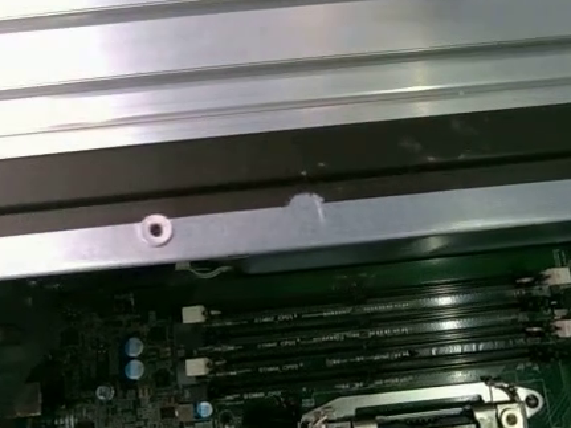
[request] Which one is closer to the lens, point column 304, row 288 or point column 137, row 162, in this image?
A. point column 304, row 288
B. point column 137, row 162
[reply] B
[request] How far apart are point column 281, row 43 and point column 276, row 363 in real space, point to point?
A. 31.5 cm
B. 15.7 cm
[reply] B
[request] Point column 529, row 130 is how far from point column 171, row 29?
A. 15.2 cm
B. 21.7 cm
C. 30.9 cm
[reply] B
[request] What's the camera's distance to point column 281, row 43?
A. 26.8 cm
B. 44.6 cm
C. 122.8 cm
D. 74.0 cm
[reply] A
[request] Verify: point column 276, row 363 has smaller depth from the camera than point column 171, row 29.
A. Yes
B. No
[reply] A
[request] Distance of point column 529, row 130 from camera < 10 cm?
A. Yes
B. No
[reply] A
